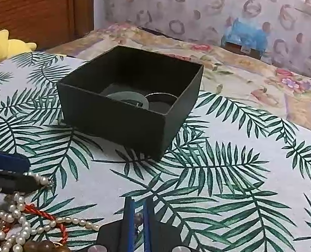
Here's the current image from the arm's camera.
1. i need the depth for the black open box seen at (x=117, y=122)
The camera is 9.1 inches from the black open box seen at (x=117, y=122).
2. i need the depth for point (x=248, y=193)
The camera is 8.3 inches from point (x=248, y=193).
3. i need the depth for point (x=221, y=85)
The camera is 40.0 inches from point (x=221, y=85).
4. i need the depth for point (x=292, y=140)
The camera is 11.0 inches from point (x=292, y=140).
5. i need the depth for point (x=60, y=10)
The camera is 46.5 inches from point (x=60, y=10).
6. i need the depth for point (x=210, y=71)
The camera is 44.2 inches from point (x=210, y=71).
